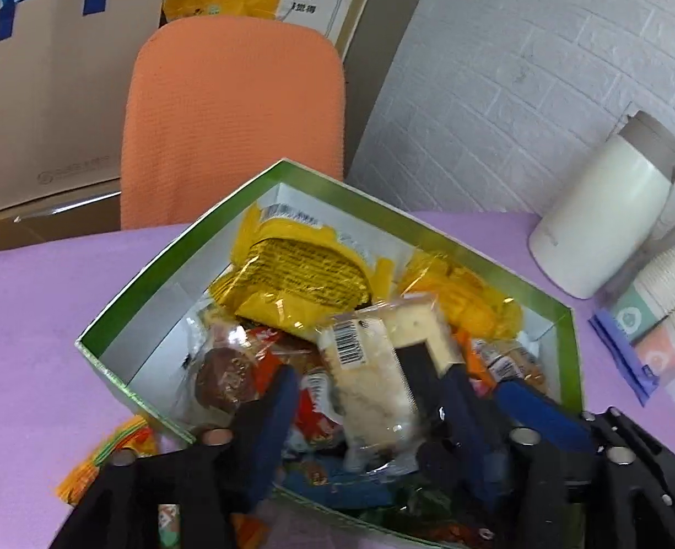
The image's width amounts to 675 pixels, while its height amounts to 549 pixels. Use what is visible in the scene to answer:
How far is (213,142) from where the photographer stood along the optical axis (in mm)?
464

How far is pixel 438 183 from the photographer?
0.722m

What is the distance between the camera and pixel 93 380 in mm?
171

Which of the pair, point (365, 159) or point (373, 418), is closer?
point (373, 418)

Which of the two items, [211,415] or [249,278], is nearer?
[211,415]

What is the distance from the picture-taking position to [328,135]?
540mm

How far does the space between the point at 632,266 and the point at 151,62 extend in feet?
2.342

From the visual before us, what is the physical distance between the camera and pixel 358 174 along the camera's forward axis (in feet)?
3.357

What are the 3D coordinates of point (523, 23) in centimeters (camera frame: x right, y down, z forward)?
(32.9, -47.6, 43.4)

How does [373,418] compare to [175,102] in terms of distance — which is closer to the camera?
[373,418]

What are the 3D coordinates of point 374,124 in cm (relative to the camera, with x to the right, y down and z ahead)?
(10.0, -43.6, 91.6)

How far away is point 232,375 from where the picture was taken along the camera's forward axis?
0.482 ft

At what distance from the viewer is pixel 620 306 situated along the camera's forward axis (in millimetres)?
317

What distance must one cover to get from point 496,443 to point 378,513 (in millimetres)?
82

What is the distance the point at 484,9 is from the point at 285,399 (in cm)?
78.2

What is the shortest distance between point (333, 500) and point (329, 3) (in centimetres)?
91.8

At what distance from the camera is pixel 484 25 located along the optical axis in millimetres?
513
